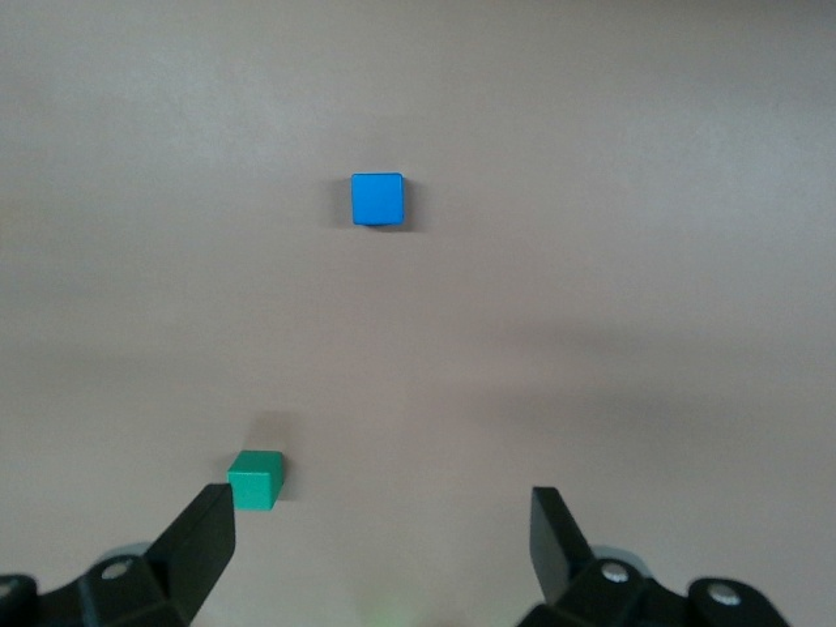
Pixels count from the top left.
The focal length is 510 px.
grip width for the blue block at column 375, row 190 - 0.050 meters
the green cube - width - 0.060 meters
